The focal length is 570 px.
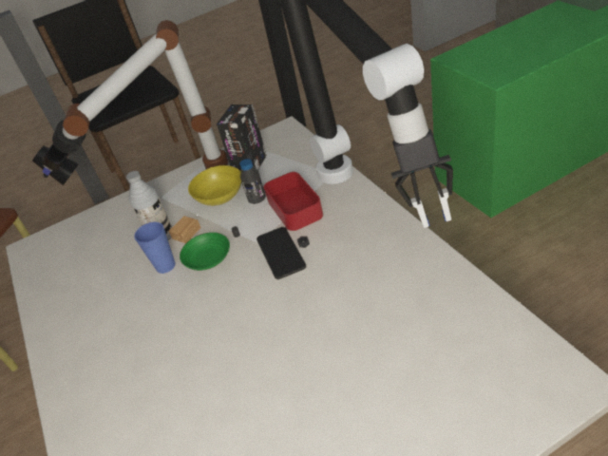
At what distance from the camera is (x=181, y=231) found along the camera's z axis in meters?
1.420

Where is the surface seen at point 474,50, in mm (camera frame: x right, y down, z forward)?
(643, -668, 2158)

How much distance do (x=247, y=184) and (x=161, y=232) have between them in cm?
25.2

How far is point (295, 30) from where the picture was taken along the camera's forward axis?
1279 millimetres

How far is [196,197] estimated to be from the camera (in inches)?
59.90

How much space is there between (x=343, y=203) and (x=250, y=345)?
0.454 meters

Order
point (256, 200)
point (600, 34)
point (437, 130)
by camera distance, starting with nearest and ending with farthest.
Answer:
point (256, 200)
point (600, 34)
point (437, 130)

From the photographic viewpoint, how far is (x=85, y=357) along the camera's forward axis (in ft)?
3.977

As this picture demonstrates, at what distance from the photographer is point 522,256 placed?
2.137 metres

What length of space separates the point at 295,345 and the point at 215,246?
1.230ft

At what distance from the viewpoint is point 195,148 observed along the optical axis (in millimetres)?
2855

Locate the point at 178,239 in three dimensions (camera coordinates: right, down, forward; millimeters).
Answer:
(-316, 30, 1435)

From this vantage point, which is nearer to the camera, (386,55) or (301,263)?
(386,55)

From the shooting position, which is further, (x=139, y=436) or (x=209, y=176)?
(x=209, y=176)

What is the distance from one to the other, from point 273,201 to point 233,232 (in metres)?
0.123

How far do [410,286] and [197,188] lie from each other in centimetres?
66.3

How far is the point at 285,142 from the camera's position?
5.521 ft

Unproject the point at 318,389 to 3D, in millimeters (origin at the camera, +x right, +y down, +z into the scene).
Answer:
(27, 296, 1052)

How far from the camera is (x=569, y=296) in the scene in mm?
1965

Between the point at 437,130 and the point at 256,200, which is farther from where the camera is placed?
the point at 437,130

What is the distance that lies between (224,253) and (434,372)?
1.880 ft

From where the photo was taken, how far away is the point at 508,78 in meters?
1.970

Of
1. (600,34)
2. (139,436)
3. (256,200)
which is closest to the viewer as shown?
(139,436)
